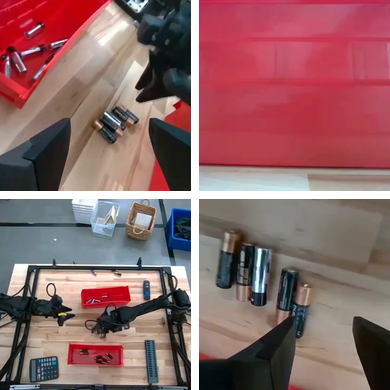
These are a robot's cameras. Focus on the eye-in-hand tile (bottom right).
Need the left-right offset of the loose batteries @ column 260, row 283 wrt the fingertips. In centimeters, please. Round it. About 5 cm to the left.
how far forward along the gripper's axis is the loose batteries @ column 260, row 283 relative to the finger tips
In centimeters, please. Round it. I'd say 4 cm.
